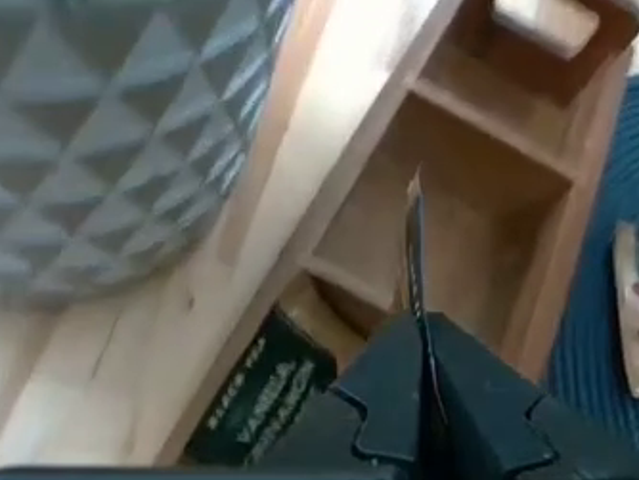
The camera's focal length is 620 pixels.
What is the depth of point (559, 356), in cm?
23.2
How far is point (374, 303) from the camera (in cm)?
17.1
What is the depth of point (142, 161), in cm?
13.4
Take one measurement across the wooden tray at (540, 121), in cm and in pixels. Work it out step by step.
Real size ≈ 8.1 cm
Opposite edges: (321, 186), (556, 330)
Size in the image = √((556 − 321)² + (330 − 186)²) = 276 px
